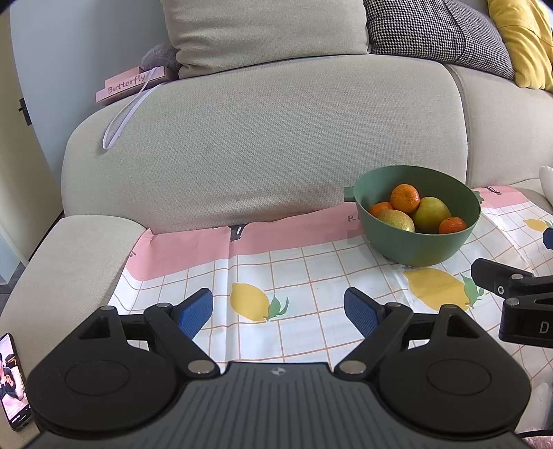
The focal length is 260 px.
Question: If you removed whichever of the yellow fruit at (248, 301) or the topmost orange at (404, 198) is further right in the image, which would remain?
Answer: the yellow fruit

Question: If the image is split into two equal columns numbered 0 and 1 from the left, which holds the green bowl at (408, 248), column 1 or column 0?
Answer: column 1

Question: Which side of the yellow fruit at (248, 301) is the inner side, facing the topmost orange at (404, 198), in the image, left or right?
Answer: right

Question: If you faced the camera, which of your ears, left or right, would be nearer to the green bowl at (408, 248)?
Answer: left

